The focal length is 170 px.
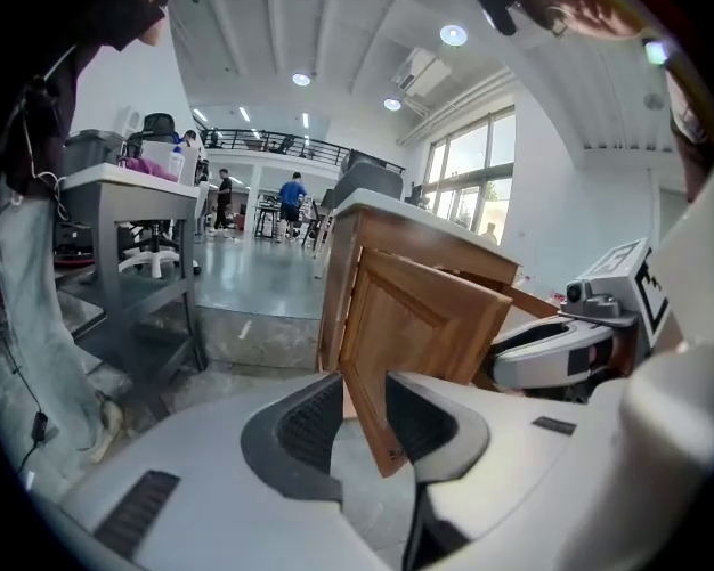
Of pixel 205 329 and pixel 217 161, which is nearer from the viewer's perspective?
pixel 205 329

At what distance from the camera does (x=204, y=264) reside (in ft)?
3.753

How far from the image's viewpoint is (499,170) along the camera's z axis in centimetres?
261.9

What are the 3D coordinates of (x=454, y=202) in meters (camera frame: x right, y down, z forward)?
(2.589, -2.228, 3.976)

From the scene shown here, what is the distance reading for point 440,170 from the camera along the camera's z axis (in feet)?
14.777

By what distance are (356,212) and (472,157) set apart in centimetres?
529.7

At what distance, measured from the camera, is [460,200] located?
3.797m

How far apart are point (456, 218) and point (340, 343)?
4.737 m

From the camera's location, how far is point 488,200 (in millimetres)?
3029

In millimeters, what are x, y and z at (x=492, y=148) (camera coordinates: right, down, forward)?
(3160, -3237, 2773)

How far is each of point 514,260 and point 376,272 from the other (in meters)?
0.496

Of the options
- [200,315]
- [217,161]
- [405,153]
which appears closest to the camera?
[200,315]

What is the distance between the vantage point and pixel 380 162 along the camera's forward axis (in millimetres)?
1514

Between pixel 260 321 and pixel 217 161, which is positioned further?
pixel 217 161

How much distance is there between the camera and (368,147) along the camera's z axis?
5.526 metres

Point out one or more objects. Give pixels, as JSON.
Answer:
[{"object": "door", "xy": [418, 334]}]

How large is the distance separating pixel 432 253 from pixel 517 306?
38.9 cm

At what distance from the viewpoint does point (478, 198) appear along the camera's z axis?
128.17 inches
